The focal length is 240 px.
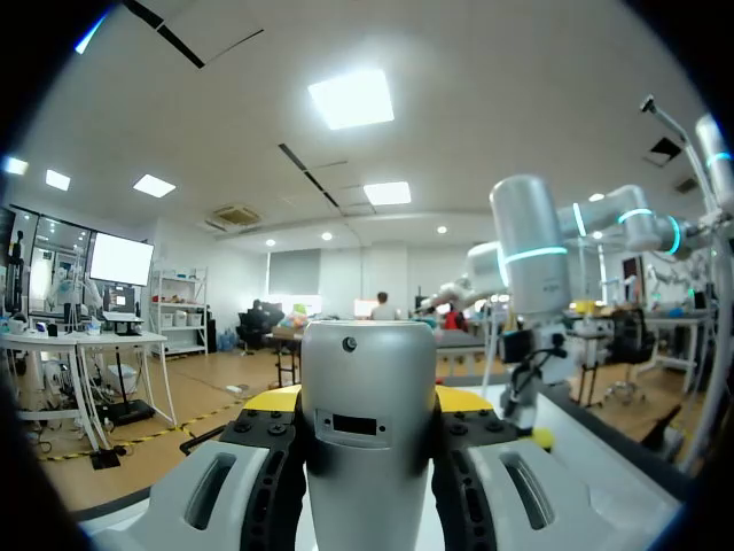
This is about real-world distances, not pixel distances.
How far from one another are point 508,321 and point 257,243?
5.426m

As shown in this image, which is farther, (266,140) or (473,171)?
(473,171)

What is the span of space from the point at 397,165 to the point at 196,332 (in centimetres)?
477.9

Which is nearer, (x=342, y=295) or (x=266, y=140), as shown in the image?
(x=266, y=140)

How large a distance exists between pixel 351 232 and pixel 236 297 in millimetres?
3143

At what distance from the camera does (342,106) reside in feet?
5.175

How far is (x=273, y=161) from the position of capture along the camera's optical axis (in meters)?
2.368

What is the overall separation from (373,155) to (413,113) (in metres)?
0.778

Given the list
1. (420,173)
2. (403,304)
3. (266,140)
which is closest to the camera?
(266,140)

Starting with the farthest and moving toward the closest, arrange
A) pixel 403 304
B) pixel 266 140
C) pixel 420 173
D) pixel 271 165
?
pixel 403 304 → pixel 420 173 → pixel 271 165 → pixel 266 140

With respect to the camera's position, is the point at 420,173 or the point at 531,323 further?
the point at 420,173

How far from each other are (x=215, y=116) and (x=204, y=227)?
10.851 ft

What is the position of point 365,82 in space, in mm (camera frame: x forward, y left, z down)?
(1333, 54, -1486)

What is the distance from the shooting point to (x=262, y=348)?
5101mm

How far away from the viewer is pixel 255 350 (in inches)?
189.57

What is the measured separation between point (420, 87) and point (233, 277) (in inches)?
209.88

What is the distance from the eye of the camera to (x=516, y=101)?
135.6 centimetres

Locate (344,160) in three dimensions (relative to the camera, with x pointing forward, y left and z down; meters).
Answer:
(2.496, 0.318, -1.405)

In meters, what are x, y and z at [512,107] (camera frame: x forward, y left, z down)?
(1.439, -1.218, -1.545)

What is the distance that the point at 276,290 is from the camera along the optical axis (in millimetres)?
5463

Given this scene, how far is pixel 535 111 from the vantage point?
55.02 inches

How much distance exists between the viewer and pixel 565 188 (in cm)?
253.9

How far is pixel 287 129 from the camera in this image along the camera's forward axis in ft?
6.114
